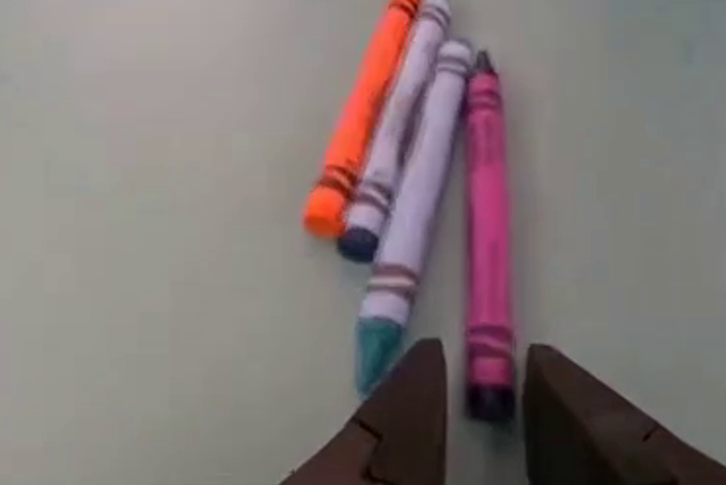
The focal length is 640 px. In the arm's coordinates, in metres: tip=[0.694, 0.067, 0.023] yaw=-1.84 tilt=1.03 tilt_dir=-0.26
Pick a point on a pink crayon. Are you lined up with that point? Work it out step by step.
Pink crayon: pixel (483, 232)
Spot straight below the gripper: (491, 377)
Offset right in the image ~ 0.000 m
Offset up in the image ~ 0.023 m
Image right, in the arm's axes = (cos(yaw), sin(yaw)) = (cos(-1.84), sin(-1.84)) = (-0.266, -0.964)
Image up, in the arm's axes = (-sin(yaw), cos(yaw)) = (0.964, -0.266)
Move = offset right * image right + offset up * image up = 0.000 * (-0.266, -0.964) + 0.023 * (0.964, -0.266) = (0.022, -0.006) m
New position = tip + move = (0.694, 0.067) + (0.022, -0.006) = (0.716, 0.061) m
Length of the move = sqrt(0.022**2 + (-0.006)**2) = 0.023 m
Lined up (within 0.02 m)? 0.023 >= 0.02, so no
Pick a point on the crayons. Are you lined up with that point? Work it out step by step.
Crayons: pixel (416, 185)
Spot straight below the gripper: (491, 377)
Offset right in the image ~ -0.012 m
Offset up in the image ~ 0.034 m
Image right, in the arm's axes = (cos(yaw), sin(yaw)) = (cos(-1.84), sin(-1.84)) = (-0.266, -0.964)
Image up, in the arm's axes = (-sin(yaw), cos(yaw)) = (0.964, -0.266)
Move = offset right * image right + offset up * image up = -0.012 * (-0.266, -0.964) + 0.034 * (0.964, -0.266) = (0.036, 0.003) m
New position = tip + move = (0.694, 0.067) + (0.036, 0.003) = (0.730, 0.070) m
Length of the move = sqrt(0.036**2 + 0.003**2) = 0.036 m
Lined up (within 0.02 m)? 0.036 >= 0.02, so no
